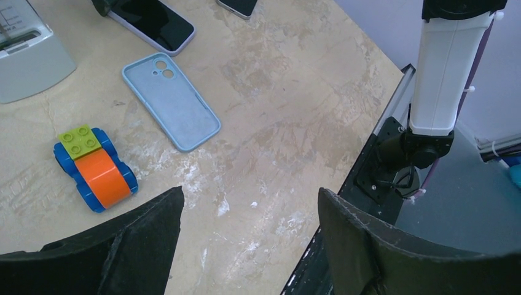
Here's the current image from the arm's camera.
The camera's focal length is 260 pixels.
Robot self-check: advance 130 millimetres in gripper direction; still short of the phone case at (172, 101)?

Yes.

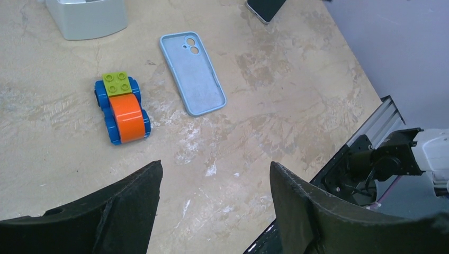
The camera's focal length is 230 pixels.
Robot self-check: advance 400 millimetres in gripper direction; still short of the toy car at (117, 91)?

No.

